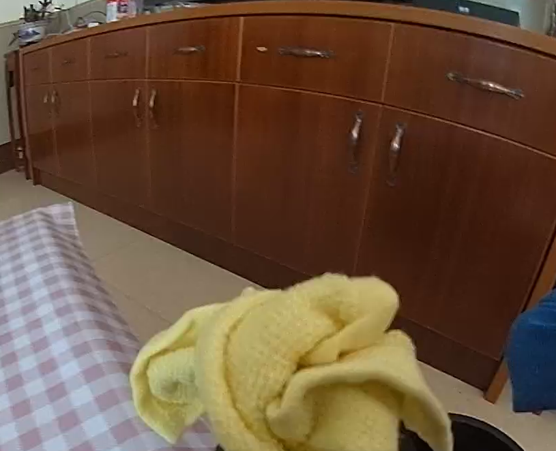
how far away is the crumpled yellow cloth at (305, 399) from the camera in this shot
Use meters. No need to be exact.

0.09

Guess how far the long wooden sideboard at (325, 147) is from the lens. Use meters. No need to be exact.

0.90

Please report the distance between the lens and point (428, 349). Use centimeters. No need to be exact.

89

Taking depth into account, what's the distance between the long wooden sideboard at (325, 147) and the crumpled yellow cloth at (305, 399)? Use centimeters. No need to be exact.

85

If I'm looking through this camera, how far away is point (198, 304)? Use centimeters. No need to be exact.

109

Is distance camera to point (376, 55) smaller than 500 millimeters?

no

